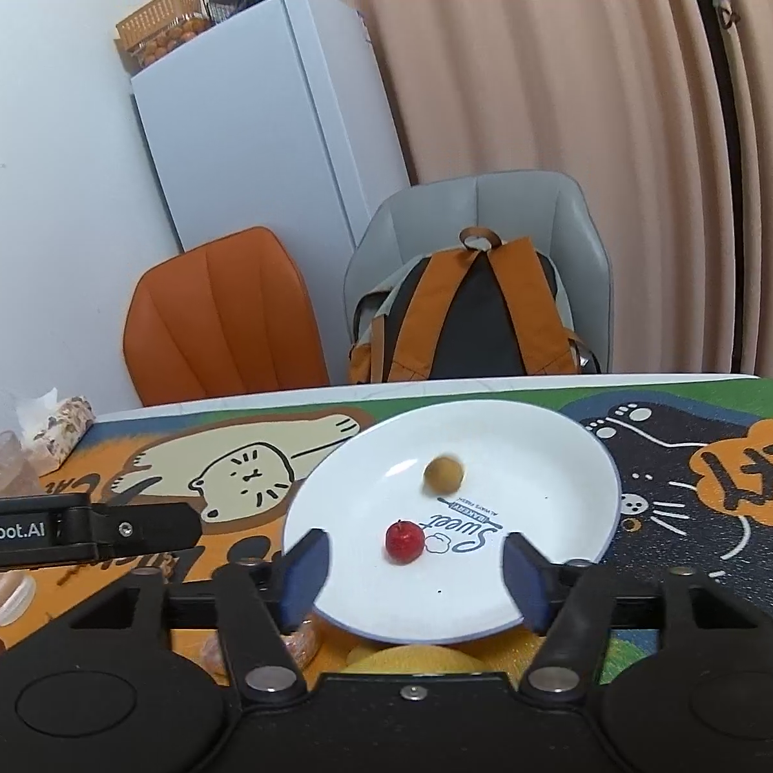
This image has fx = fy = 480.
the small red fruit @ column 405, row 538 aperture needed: 2.4 centimetres
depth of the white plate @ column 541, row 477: 31.5 centimetres
